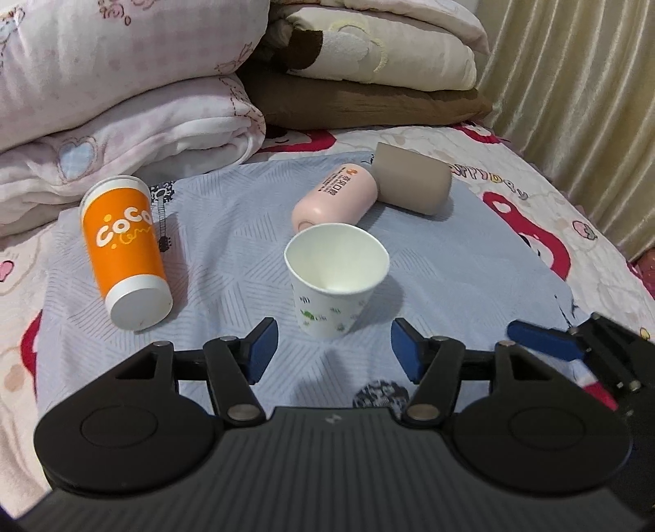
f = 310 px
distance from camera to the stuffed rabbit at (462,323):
stuffed rabbit not visible
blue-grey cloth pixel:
(229,262)
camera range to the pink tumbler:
29.9 cm
